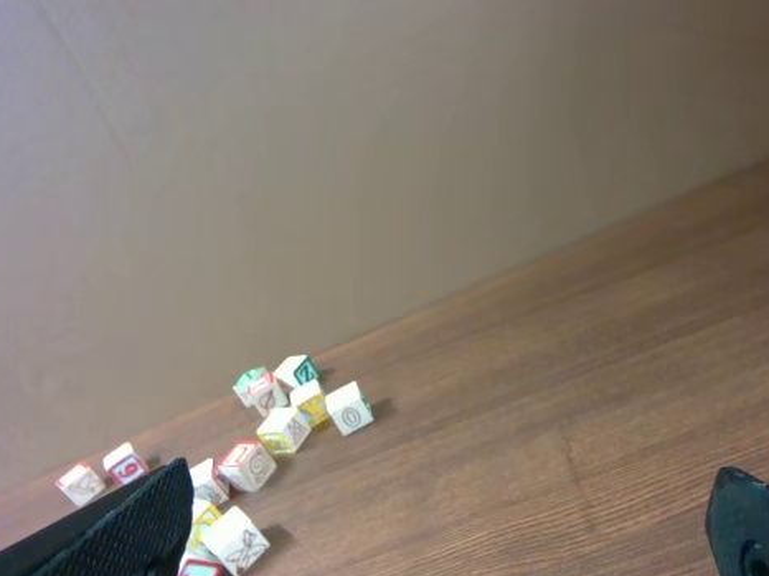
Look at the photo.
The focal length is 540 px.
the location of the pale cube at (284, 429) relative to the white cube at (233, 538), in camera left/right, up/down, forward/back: 0.1 cm to the right, 4.6 cm up and 11.2 cm forward
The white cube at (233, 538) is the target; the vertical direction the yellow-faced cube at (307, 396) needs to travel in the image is down.
